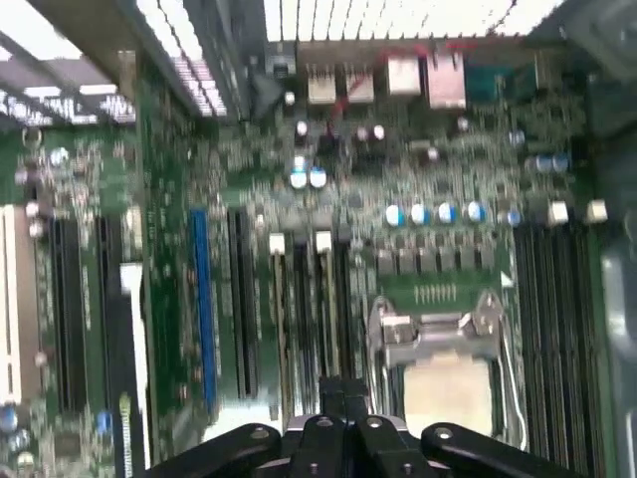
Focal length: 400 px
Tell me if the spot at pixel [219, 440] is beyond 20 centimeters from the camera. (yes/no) no
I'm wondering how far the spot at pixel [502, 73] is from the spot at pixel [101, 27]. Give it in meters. That's roughly 0.177 meters.
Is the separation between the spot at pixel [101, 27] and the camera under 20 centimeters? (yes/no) yes
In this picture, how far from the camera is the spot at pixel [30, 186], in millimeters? Roughly 185 millimeters from the viewpoint.
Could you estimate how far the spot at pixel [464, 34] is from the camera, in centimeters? It's roughly 16.4 centimeters from the lens.
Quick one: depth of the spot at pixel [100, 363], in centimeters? That's 18.6 centimeters.
